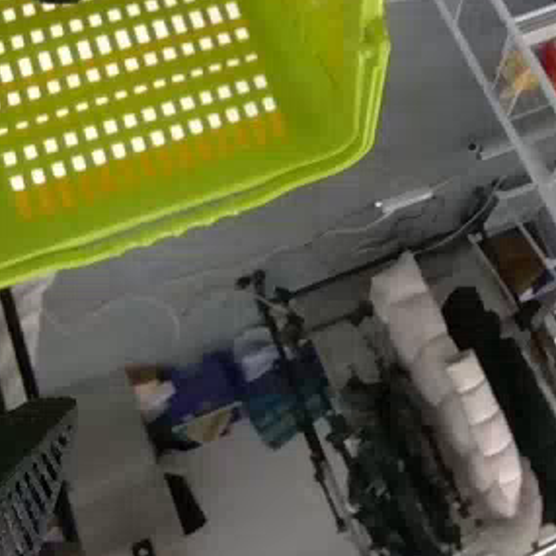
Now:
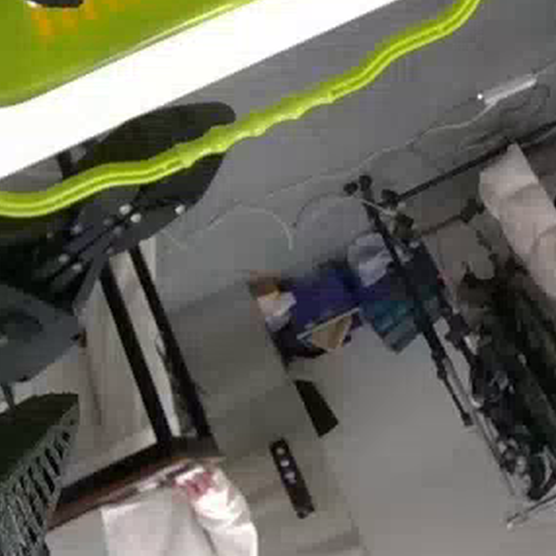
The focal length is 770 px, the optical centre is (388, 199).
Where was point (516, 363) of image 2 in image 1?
[394, 470]
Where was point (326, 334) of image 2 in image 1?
[203, 427]
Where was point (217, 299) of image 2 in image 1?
[92, 385]
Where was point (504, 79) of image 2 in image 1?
[403, 189]
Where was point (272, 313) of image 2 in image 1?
[149, 402]
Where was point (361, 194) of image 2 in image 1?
[254, 288]
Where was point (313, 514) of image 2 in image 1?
out of view
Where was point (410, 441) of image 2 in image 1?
[280, 544]
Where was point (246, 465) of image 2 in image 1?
out of view
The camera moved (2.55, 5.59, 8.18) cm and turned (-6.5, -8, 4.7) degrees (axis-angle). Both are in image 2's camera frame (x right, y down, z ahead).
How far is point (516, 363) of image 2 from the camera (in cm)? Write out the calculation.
Same point in image 1: (394, 470)
Lens distortion: small
With the camera's turn undone = (394, 470) rotated by (6.5, 8, -4.7) degrees = (519, 372)
Disparity in y = 372 - 363 = 9 px, too small to triangulate
Depth ≈ 303.9 cm
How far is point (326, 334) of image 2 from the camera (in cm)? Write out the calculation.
Same point in image 1: (203, 427)
Lens distortion: small
With the camera's turn undone = (203, 427) rotated by (6.5, 8, -4.7) degrees = (332, 340)
Disparity in x = 332 - 326 = 6 px, too small to triangulate
Depth ≈ 441.8 cm
